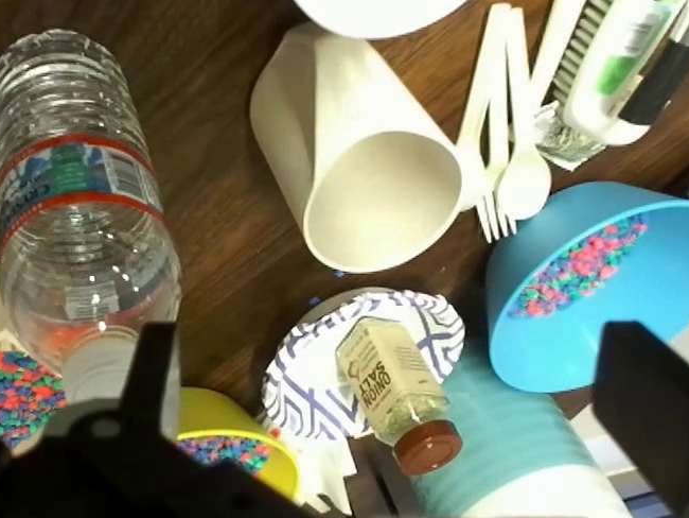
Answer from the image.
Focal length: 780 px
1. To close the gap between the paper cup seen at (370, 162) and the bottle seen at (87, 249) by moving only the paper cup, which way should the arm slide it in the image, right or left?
left
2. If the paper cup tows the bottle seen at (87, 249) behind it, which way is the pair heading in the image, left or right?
right
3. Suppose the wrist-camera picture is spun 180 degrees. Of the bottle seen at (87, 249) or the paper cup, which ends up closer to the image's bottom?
the paper cup
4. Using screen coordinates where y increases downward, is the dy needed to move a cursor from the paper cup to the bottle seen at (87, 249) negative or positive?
positive
